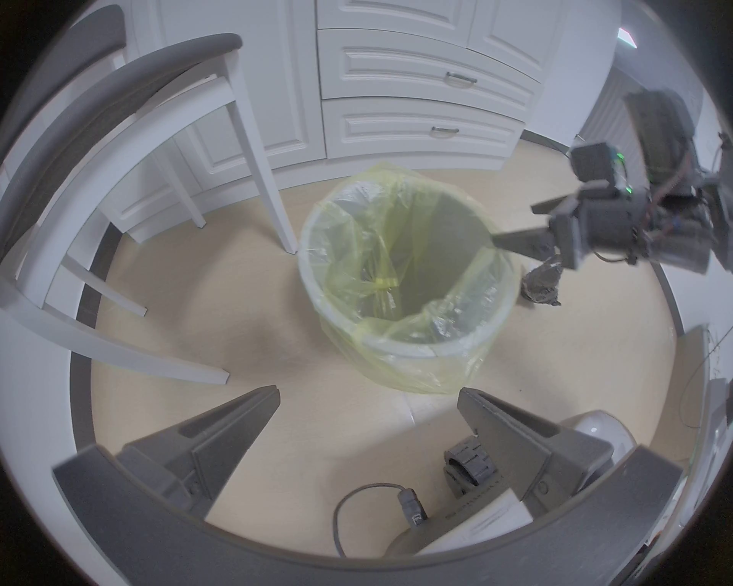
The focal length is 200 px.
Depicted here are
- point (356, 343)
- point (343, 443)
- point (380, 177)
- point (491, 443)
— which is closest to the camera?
point (491, 443)

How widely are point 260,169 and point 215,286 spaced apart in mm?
319

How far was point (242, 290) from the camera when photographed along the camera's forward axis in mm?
421

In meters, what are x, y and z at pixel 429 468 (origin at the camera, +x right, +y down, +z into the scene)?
(0.116, 0.321, 0.278)

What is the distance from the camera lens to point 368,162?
0.588m

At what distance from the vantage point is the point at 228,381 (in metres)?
0.332

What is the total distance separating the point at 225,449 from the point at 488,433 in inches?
3.93

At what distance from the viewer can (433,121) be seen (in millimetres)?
485

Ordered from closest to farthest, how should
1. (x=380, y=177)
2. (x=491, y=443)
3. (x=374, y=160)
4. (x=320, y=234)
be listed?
(x=491, y=443)
(x=320, y=234)
(x=380, y=177)
(x=374, y=160)

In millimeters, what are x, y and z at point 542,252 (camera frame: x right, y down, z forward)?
(157, -37, 137)

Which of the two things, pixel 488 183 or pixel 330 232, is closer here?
pixel 330 232

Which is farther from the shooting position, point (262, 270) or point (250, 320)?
point (262, 270)

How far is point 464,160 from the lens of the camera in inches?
25.79

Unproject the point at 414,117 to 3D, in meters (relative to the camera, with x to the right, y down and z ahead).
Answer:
(0.144, -0.532, 0.465)

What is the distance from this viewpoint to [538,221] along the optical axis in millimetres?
595

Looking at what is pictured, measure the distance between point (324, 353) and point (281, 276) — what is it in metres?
0.208

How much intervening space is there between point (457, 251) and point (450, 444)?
34.7 cm

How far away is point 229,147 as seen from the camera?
39.1 centimetres

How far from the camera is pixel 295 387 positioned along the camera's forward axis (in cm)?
33.9

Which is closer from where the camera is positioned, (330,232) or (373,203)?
(330,232)

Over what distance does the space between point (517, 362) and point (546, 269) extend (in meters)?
0.213

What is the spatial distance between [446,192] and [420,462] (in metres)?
0.445

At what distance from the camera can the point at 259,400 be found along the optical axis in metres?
0.075
